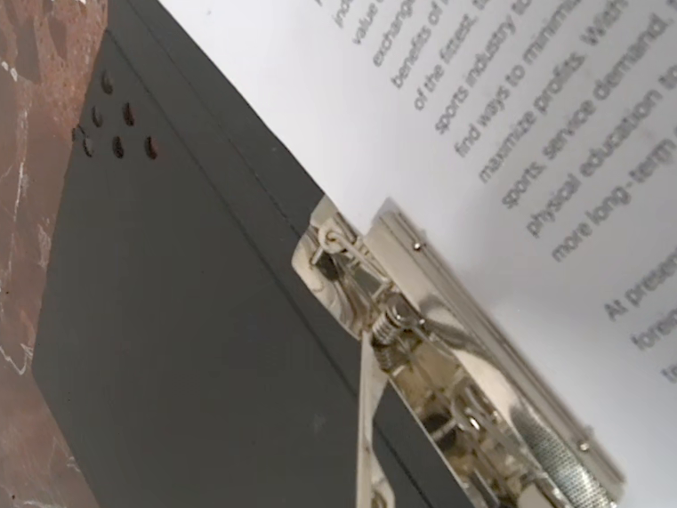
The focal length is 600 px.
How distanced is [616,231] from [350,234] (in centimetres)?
5.7

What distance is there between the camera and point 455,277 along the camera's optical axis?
0.123m

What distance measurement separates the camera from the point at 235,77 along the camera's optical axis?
156 mm

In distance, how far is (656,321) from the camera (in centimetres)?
9.9

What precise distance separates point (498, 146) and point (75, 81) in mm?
184

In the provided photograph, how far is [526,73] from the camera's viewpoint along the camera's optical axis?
10.1cm

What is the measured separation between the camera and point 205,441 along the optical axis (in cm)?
22.9

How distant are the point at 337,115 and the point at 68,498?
339mm

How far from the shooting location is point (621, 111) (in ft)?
0.306

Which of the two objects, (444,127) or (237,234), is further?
(237,234)

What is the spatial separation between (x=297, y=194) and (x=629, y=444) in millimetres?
91

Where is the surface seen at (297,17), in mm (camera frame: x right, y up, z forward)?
(-9, 50, 134)

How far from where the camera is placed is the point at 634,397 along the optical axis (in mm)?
105

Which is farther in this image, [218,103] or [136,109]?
[136,109]

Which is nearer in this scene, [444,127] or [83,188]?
[444,127]

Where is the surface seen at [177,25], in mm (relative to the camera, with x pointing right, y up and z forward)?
(-46, 62, 172)

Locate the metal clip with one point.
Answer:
(479, 407)

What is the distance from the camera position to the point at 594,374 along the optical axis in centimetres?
10.9
